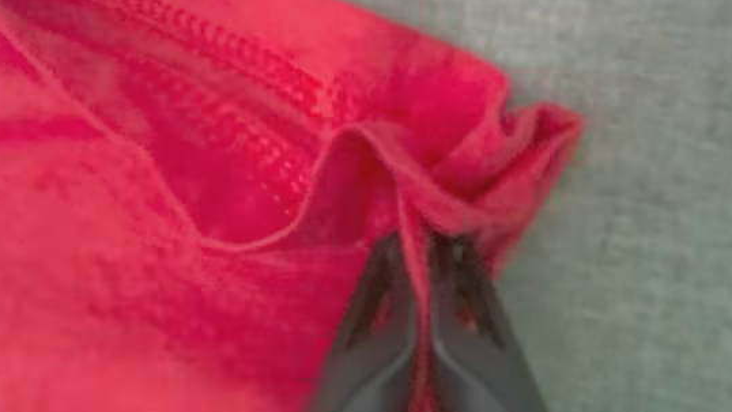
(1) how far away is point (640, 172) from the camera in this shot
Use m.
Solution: 0.101m
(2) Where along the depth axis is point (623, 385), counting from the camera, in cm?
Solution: 10.1cm
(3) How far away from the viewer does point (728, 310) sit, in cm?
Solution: 9.8cm
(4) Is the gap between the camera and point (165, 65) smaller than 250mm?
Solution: yes
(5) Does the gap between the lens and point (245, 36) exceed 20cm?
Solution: no
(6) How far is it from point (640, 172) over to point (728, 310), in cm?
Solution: 2.5cm
